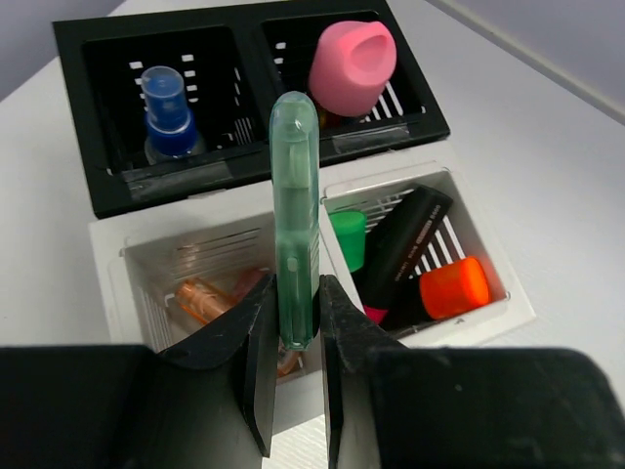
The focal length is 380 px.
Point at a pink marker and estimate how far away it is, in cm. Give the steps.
Location: (353, 66)
Opposite edges: (315, 55), (390, 77)
Size in pixels = √((390 − 315)² + (77 − 55)²) = 78 px
Physical size ≈ 4.0 cm
Depth = focal length × physical size ÷ size in pixels = 380 × 4.0 ÷ 78 = 19.5 cm
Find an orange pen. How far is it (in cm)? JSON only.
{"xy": [200, 296], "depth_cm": 22.7}
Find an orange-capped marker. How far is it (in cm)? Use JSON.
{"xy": [455, 286], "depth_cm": 19.3}
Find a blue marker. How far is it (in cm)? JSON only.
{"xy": [168, 109], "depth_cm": 16.2}
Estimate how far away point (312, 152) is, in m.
0.095
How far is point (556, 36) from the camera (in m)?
0.450
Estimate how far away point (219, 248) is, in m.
0.193
